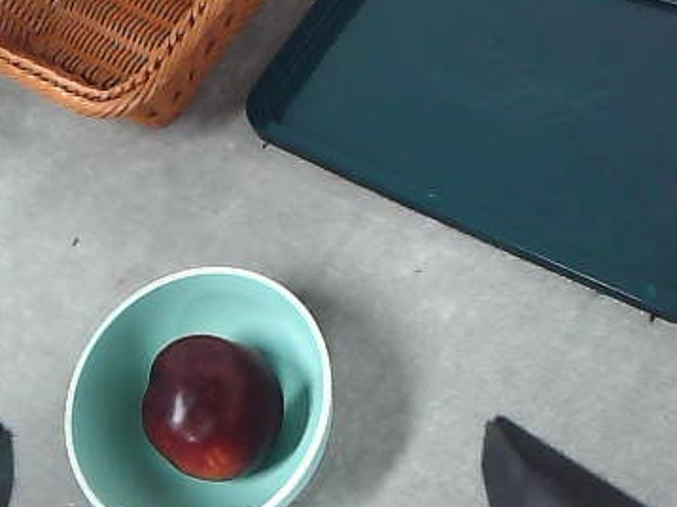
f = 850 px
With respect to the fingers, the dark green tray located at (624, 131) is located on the right.
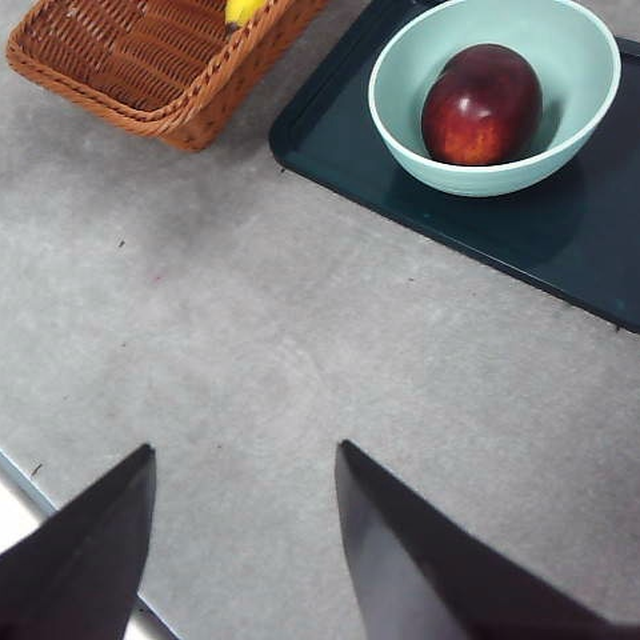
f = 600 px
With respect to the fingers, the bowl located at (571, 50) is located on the right.
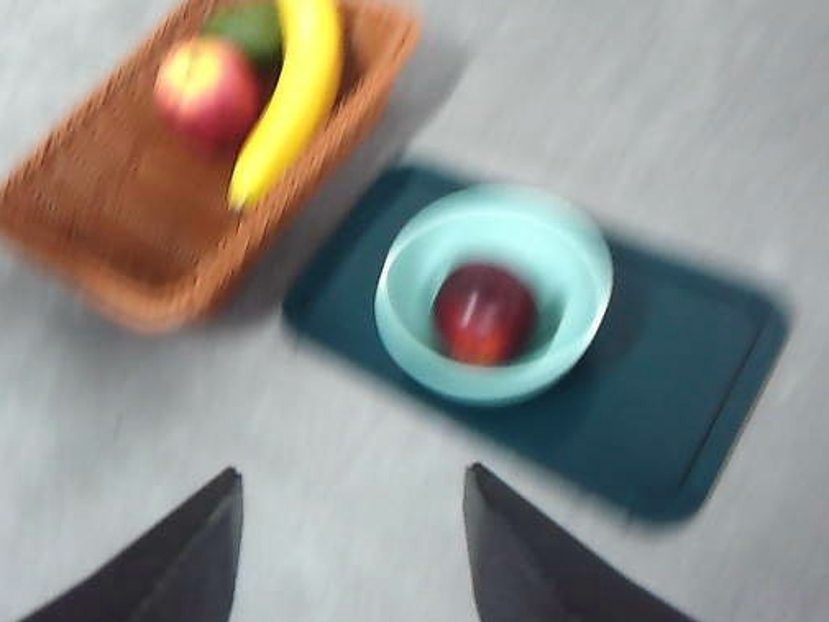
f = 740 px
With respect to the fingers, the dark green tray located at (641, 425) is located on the right.
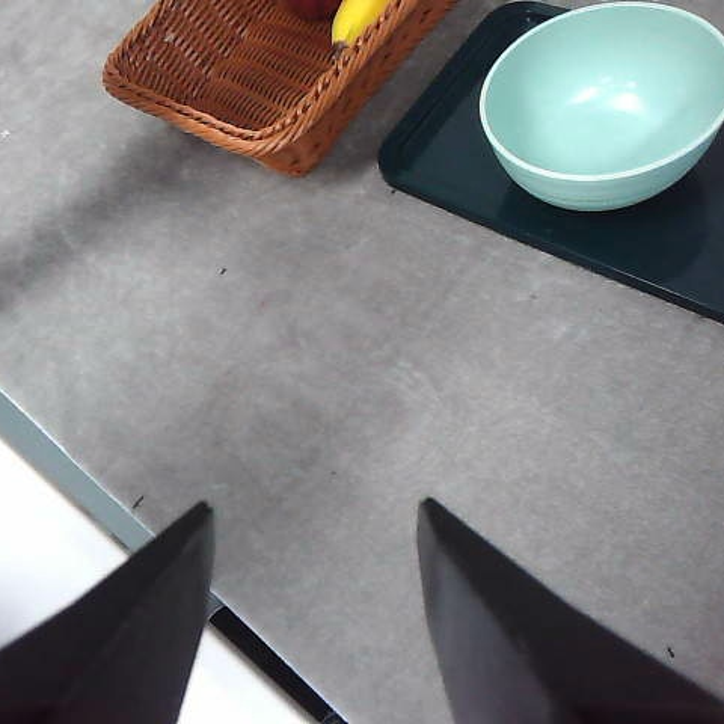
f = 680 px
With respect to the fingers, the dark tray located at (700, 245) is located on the right.
